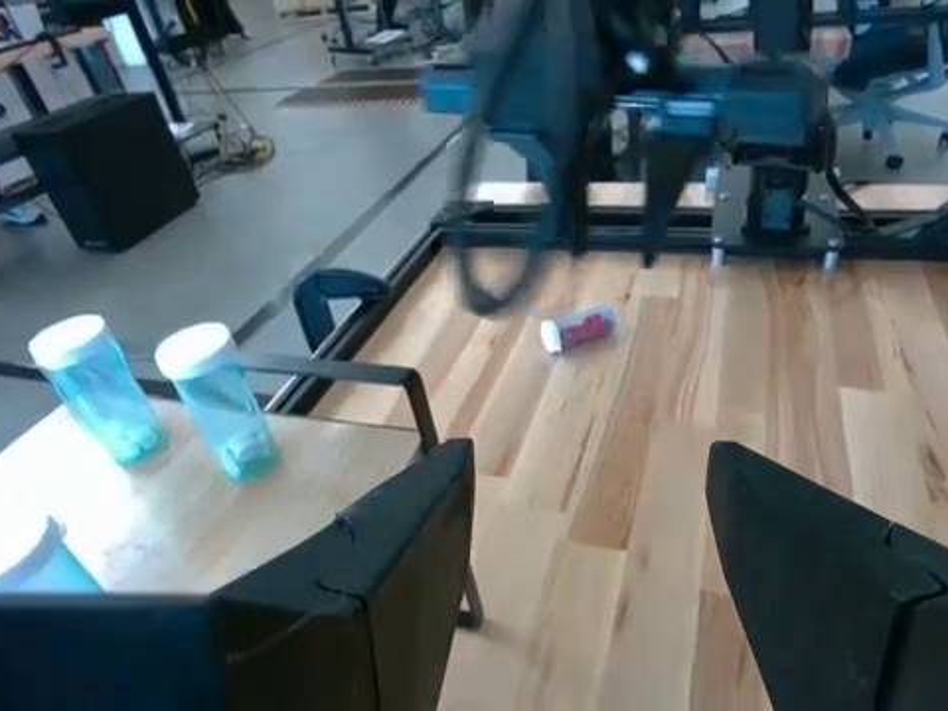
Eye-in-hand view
The length of the small bottle located at column 196, row 354 is about 7 cm.
The real width of the small bottle located at column 196, row 354 is roughly 2 cm.
